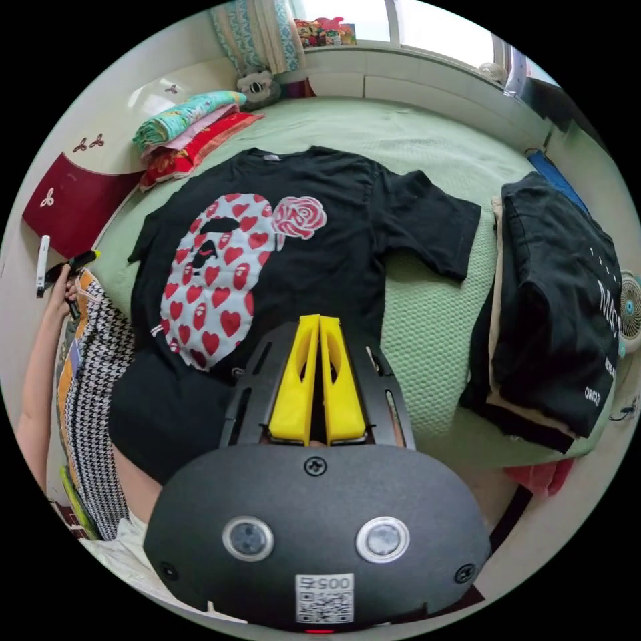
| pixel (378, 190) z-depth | 31 centimeters |
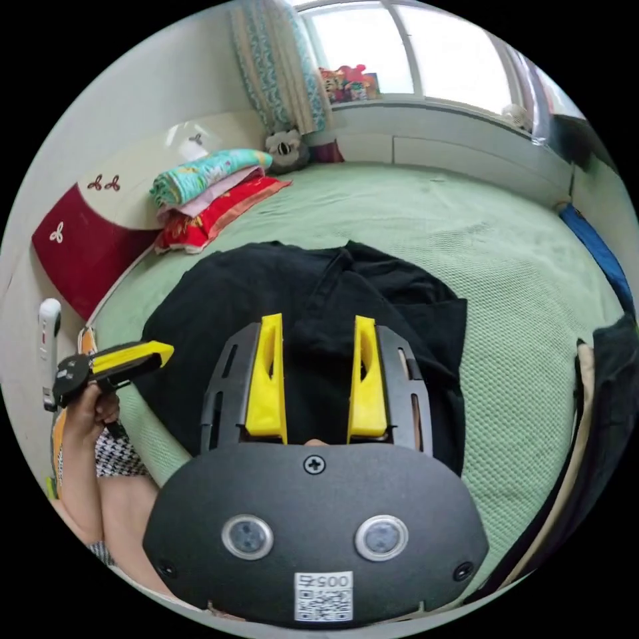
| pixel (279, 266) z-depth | 33 centimeters |
